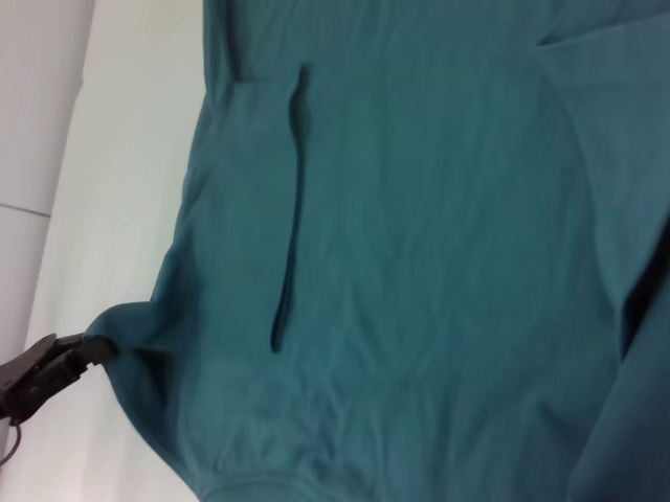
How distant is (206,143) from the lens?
1.547 feet

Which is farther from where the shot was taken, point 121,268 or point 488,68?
point 121,268

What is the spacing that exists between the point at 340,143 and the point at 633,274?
19.1cm

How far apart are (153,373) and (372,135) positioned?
0.833ft

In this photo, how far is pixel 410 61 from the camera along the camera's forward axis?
32.7 cm

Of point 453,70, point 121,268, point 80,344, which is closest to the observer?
point 453,70

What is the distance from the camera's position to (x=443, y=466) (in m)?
0.26

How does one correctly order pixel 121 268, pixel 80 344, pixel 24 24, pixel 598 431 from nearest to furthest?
1. pixel 598 431
2. pixel 80 344
3. pixel 121 268
4. pixel 24 24

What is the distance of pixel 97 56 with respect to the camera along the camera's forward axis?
804 mm

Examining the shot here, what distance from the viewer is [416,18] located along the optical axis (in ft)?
1.09

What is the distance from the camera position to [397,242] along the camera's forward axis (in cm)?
30.6

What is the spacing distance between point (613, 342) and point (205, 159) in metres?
0.33

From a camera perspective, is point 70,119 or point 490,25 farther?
point 70,119

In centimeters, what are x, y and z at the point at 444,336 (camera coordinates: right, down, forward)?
(4.4, 3.5, 27.1)

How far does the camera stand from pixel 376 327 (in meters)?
0.30

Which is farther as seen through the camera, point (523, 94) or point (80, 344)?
point (80, 344)

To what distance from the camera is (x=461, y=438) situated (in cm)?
25.3

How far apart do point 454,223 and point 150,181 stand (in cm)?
37.9

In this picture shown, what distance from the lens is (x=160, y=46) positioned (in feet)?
2.07

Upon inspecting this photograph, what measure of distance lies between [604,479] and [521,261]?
0.08 metres

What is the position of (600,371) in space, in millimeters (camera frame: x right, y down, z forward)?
(86, 39, 213)

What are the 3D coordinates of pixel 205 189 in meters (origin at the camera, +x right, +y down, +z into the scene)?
(-0.098, -0.047, 0.462)

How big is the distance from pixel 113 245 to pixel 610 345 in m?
0.51
